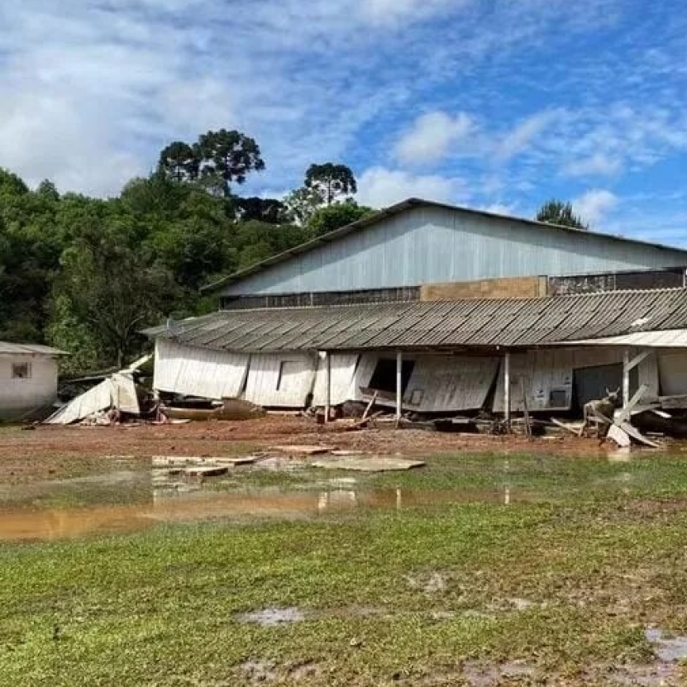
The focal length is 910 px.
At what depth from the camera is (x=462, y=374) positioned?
89.4 ft

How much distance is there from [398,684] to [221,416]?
24862 millimetres

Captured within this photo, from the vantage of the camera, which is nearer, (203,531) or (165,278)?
(203,531)

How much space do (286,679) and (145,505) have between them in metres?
7.99

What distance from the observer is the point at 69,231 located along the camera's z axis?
51.4 metres

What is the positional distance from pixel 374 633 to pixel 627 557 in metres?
3.58

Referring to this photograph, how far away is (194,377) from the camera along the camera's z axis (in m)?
32.4

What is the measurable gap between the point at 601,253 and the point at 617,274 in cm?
87

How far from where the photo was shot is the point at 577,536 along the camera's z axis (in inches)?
390

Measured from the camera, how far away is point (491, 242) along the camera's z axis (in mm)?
30485

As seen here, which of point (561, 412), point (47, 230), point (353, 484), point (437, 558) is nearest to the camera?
point (437, 558)

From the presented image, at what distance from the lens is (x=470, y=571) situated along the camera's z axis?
8.27 metres

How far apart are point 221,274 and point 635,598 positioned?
4797cm

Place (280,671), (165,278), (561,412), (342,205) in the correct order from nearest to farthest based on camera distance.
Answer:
(280,671)
(561,412)
(165,278)
(342,205)

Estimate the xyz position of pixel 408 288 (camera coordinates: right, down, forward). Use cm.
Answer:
(228, -193, 3196)

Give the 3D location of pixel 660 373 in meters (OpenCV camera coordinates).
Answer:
(8.20, 0.78, 23.72)

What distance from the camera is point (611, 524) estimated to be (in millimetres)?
10716

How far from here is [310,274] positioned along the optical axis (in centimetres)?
3437

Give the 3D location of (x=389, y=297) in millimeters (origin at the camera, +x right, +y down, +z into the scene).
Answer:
(1634, -1634, 32344)

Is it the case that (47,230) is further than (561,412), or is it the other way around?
(47,230)

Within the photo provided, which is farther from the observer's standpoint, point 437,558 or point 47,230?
point 47,230

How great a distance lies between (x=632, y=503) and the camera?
1247 centimetres

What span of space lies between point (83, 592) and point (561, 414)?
19561mm
